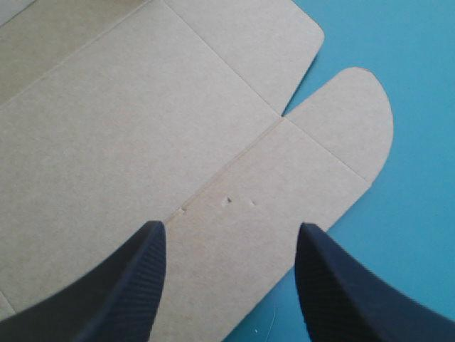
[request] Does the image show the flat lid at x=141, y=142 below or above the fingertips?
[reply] above
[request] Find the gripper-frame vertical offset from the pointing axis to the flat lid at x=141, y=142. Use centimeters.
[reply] down 2.8
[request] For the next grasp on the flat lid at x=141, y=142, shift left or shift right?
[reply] left
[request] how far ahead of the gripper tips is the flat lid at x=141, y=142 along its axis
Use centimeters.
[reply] 19.5
